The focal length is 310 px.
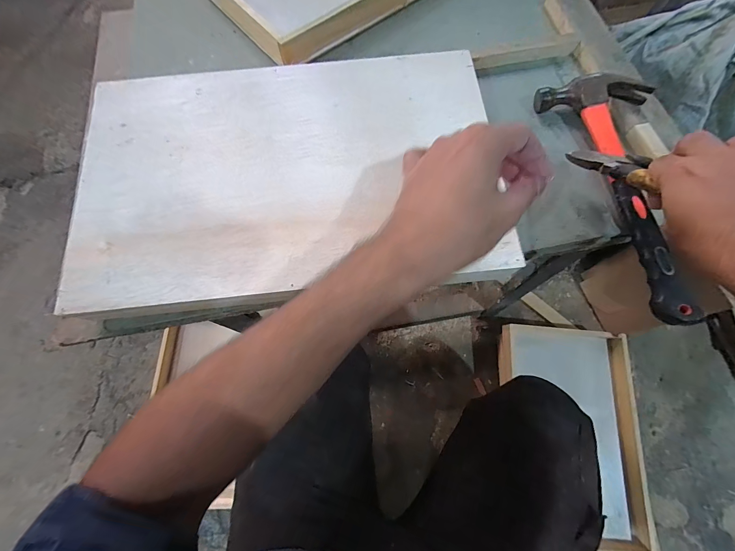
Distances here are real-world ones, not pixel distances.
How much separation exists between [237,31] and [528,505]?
68.7 centimetres

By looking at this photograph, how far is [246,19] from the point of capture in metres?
0.385

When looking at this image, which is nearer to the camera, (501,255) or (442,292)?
(501,255)

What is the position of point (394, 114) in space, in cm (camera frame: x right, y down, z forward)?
(2.6, -15.7, 30.4)

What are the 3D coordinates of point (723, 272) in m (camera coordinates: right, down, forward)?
(0.211, -0.002, 0.185)

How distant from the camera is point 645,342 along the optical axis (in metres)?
0.698

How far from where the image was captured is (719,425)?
25.44 inches

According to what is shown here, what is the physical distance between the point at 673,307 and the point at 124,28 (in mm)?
708

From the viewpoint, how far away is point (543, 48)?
14.82 inches

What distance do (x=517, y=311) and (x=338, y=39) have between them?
26.52 inches

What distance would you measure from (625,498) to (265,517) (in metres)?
0.661

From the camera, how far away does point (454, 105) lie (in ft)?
1.016

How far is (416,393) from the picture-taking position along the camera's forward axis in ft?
2.311

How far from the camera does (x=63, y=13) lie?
1.063 metres

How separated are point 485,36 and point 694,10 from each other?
0.975 ft

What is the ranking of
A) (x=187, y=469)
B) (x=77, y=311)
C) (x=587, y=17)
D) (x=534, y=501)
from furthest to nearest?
(x=587, y=17) > (x=534, y=501) > (x=77, y=311) > (x=187, y=469)

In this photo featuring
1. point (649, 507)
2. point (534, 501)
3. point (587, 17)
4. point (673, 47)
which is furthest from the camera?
point (649, 507)

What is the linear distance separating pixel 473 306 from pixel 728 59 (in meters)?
0.503

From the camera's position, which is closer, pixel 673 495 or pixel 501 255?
pixel 501 255

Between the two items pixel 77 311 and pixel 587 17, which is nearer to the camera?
pixel 77 311

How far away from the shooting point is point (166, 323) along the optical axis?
0.954 ft

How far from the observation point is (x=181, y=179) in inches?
11.23

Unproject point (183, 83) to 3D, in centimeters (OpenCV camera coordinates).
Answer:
(-18.5, -19.3, 31.4)
